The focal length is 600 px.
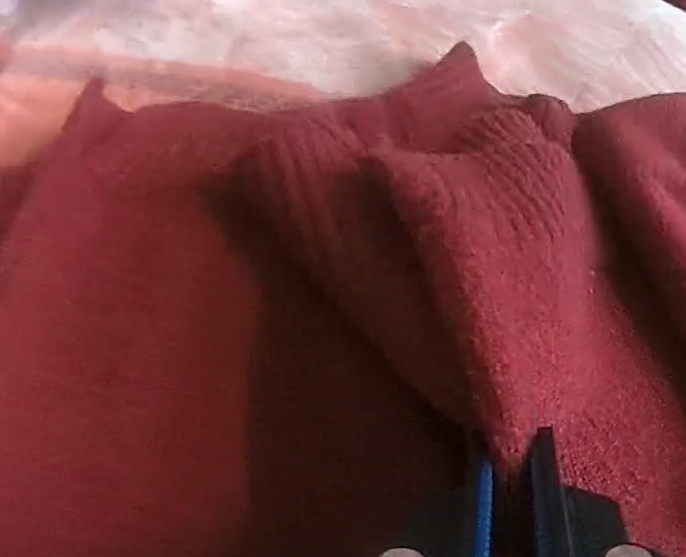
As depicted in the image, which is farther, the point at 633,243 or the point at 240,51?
the point at 240,51

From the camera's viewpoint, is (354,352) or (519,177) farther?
(519,177)

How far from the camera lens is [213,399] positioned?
5.92 inches

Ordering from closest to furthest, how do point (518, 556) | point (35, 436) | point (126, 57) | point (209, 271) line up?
point (518, 556) → point (35, 436) → point (209, 271) → point (126, 57)

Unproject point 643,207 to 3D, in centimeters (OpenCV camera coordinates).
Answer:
(10.4, -2.6, 18.9)

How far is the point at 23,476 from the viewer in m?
0.131

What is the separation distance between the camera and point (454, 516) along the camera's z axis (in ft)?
0.293

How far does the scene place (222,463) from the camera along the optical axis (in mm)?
139

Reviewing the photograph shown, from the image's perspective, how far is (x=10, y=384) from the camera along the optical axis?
0.146m

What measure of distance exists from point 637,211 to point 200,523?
17.0 cm

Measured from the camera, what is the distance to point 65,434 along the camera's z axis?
140mm

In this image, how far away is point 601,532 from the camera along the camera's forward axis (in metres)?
0.081

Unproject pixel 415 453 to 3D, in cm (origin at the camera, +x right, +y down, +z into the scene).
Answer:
(1.6, 4.2, 13.9)

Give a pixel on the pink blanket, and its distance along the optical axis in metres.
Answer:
[363,7], 0.353 metres

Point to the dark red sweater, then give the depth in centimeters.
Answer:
[412,330], 14.4 centimeters

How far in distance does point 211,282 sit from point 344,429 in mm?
63

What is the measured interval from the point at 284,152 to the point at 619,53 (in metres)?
0.300

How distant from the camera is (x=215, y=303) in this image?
172 mm

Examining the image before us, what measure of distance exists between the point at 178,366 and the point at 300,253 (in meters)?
0.047
